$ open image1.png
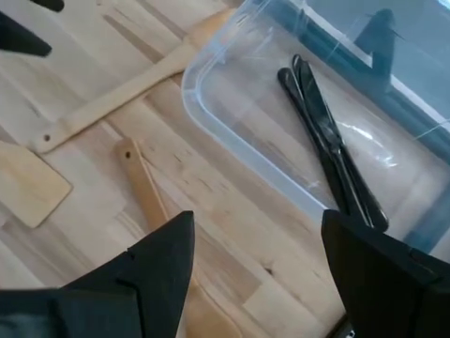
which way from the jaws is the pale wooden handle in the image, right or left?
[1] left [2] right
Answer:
1
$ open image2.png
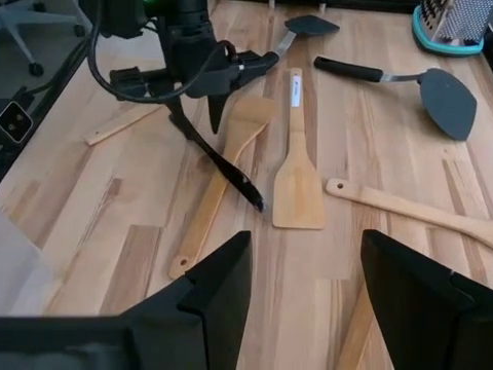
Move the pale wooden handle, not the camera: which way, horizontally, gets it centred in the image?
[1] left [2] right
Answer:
1
